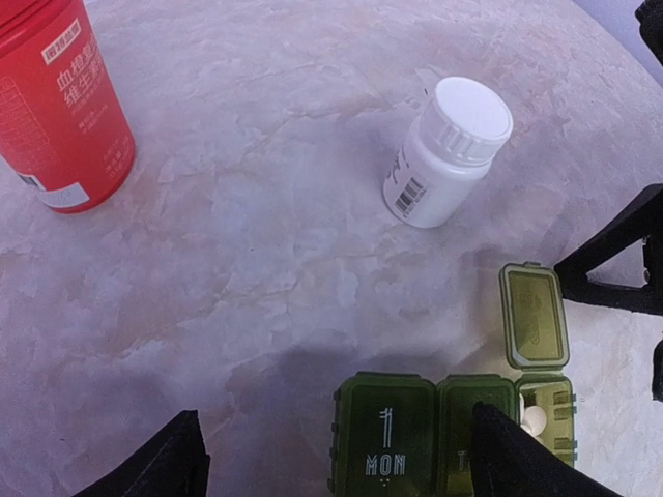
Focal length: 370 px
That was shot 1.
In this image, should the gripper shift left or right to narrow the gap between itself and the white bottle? Right
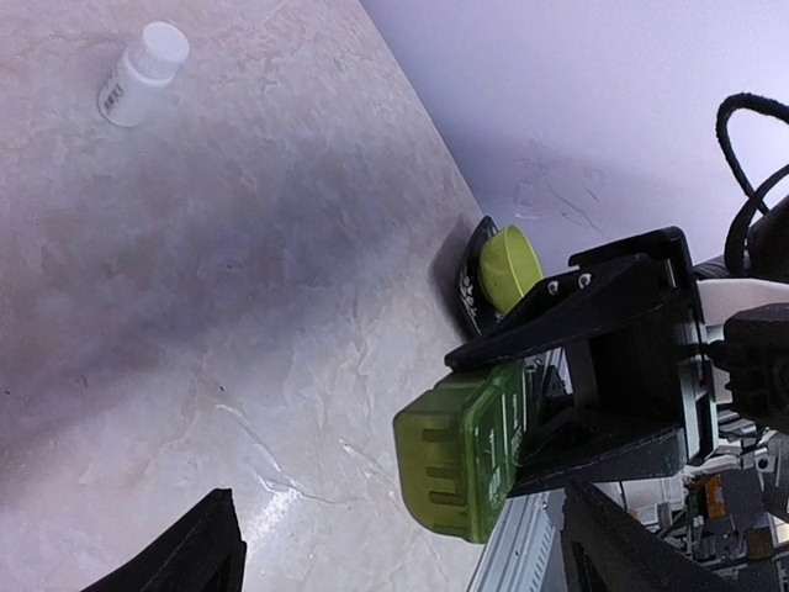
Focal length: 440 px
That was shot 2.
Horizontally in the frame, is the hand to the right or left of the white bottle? Right
